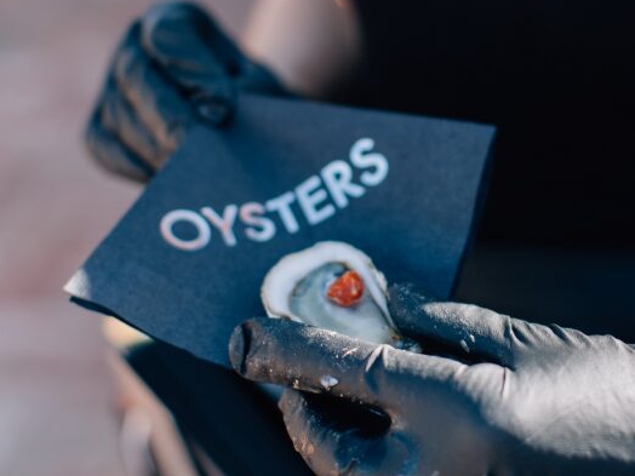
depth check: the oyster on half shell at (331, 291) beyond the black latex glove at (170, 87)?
No
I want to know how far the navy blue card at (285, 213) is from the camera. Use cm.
83.1 cm
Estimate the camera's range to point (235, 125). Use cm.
88.4 cm
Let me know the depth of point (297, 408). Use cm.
74.1 cm
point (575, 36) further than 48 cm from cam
Yes
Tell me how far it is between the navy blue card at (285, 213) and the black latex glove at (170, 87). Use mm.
136 mm
